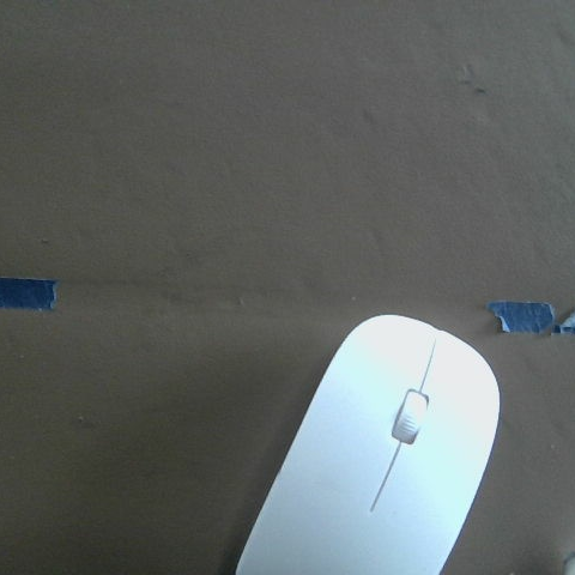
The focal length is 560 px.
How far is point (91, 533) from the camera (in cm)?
19.0
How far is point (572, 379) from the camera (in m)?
0.187
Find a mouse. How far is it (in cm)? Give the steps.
Position in the image: (375, 488)
Edge pixels: (297, 432), (468, 511)
Size in the image = √((468 − 297)² + (511 − 432)²) = 188 px
Physical size ≈ 5.6 cm
Distance from the camera = focal length × physical size / size in the image = 560 × 5.6 / 188 = 16.7 cm
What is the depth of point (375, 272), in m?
0.183
